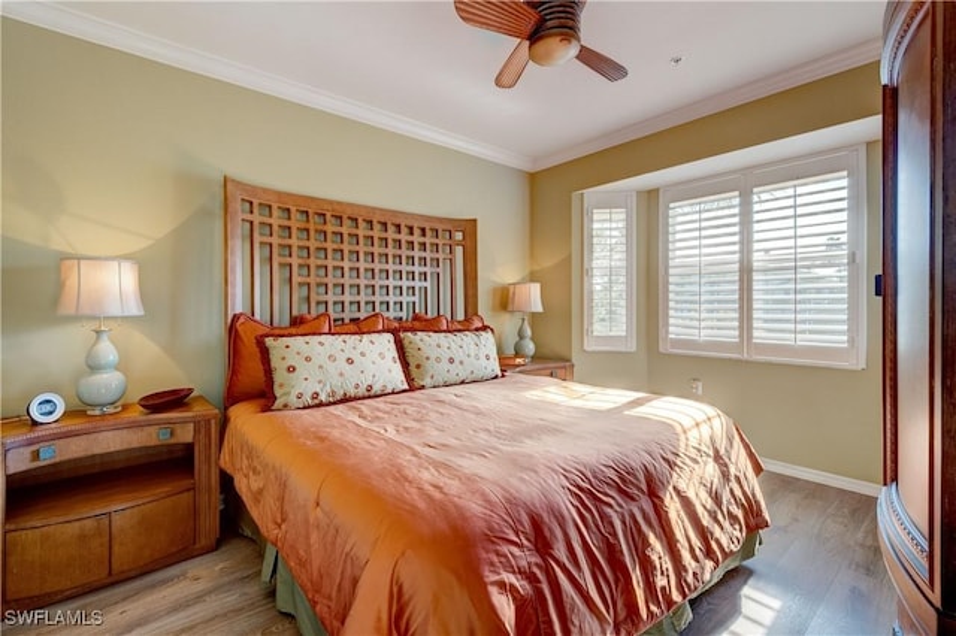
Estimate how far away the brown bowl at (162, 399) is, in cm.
216.6
